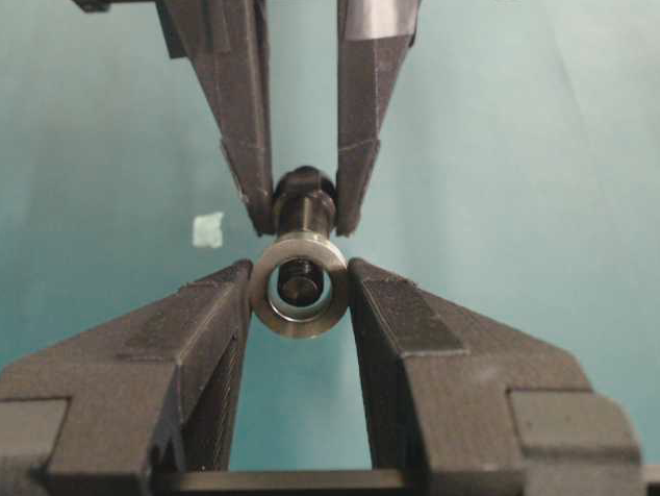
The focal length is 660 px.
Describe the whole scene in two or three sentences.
Two dark grippers face each other above a teal surface. The nearer one has a metal ring between its fingertips, while the farther one holds a dark bolt-like part lined up with the ring's hole. A small pale scrap lies on the surface to the left.
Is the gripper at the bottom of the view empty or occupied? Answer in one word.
Occupied
distance from camera to point <620, 372>?
I'd say 22 centimeters.
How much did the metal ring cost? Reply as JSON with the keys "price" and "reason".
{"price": null, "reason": "The photo doesn't show what the ring cost, so I can't tell."}
Looking at this photo, is point <504, 364> or the washer near <297, 327> farther from where the picture was taken?
My answer is the washer near <297, 327>.
